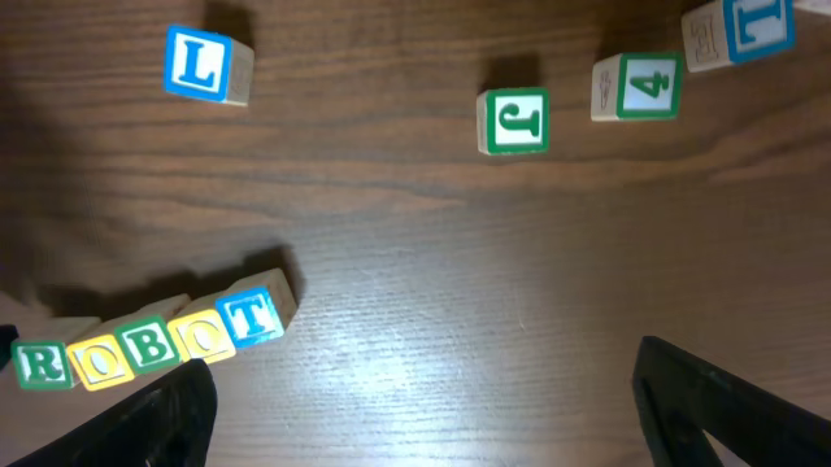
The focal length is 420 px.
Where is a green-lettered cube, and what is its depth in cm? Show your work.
Pixel: (636, 78)
Edge pixels: (637, 53), (637, 119)
Apparent size = 119 - 53 = 66 px
Actual size ≈ 3.0 cm
Distance = focal length · actual size / apparent size = 420 · 3.0 / 66 = 19.1 cm
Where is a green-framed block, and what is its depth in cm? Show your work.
Pixel: (143, 336)
Edge pixels: (136, 321), (158, 369)
Apparent size = √((158 - 136)² + (369 - 321)²) = 53 px
Actual size ≈ 2.9 cm
Distance = focal length · actual size / apparent size = 420 · 2.9 / 53 = 23.0 cm
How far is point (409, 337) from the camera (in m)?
0.263
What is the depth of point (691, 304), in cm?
25.8
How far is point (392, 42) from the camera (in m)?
0.223
